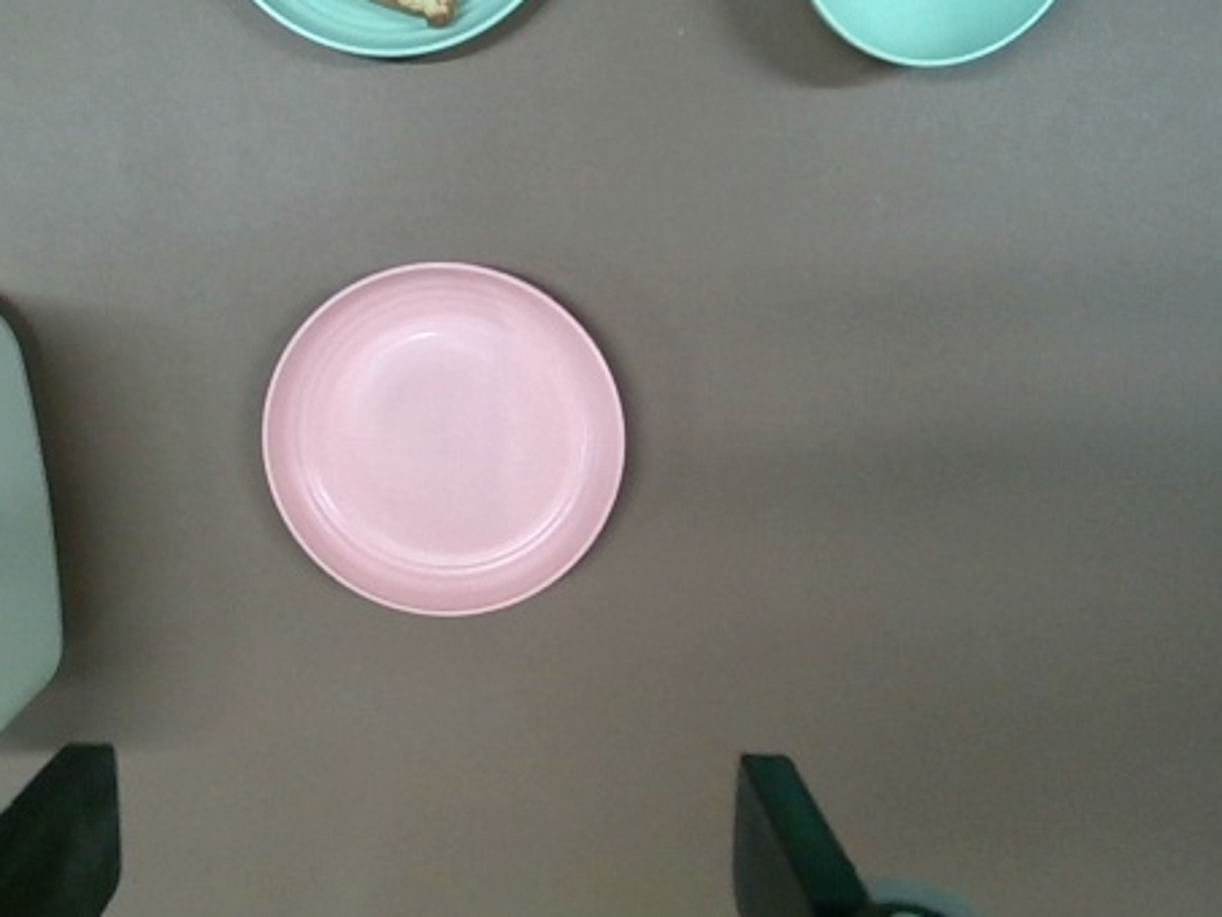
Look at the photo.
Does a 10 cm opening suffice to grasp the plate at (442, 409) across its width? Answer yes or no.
No
